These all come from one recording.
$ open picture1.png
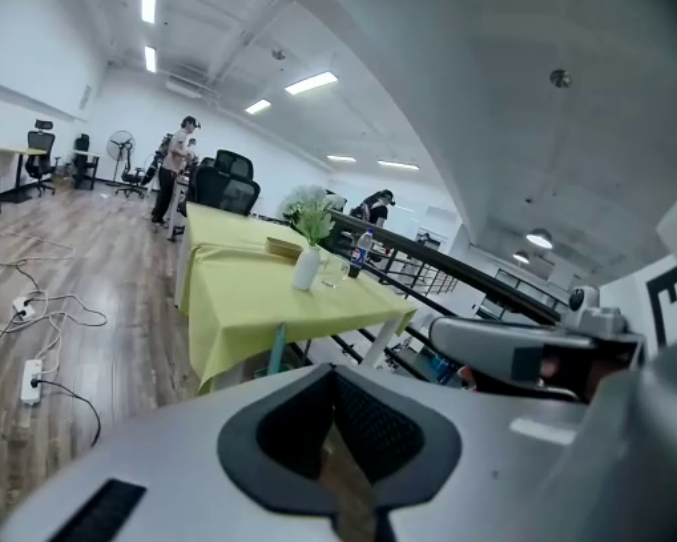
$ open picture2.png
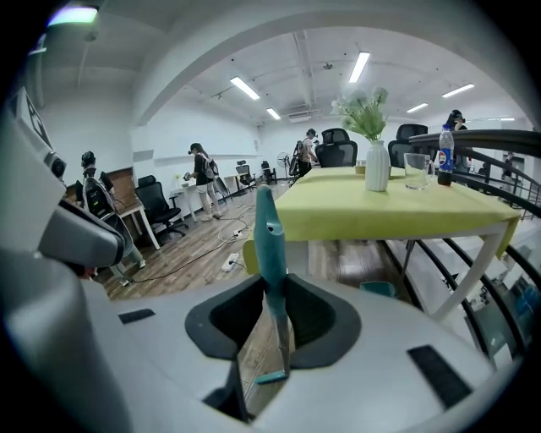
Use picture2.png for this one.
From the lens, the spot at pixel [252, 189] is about 5.15 metres away.
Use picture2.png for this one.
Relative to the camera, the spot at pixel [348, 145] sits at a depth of 1.09 metres.
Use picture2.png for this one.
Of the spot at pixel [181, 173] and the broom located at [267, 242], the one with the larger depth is the spot at pixel [181, 173].
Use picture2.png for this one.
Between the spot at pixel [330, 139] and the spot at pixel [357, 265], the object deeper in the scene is the spot at pixel [330, 139].
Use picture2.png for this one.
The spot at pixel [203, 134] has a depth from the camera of 3.02 metres.
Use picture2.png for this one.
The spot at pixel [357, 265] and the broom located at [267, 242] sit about 1.21 metres from each other.
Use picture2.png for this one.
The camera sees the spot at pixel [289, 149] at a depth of 5.52 metres.
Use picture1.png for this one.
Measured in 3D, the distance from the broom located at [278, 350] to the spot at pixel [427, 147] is 2.58 metres.
